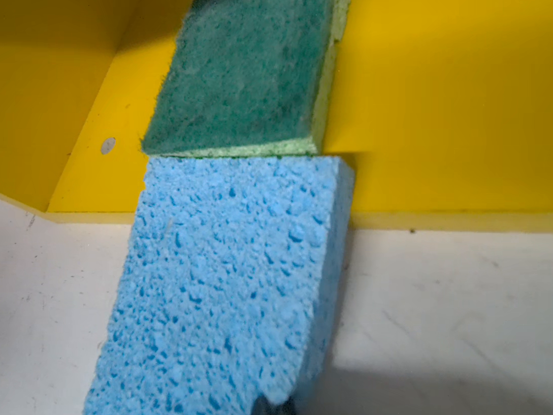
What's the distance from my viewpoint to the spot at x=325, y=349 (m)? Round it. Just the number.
0.10
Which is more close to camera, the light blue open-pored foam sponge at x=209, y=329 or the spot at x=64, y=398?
light blue open-pored foam sponge at x=209, y=329
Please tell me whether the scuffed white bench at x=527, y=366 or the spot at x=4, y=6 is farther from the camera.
spot at x=4, y=6
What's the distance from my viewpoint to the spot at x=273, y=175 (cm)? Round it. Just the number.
10
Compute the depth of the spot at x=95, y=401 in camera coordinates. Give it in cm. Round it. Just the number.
11
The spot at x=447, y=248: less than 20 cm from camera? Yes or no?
yes
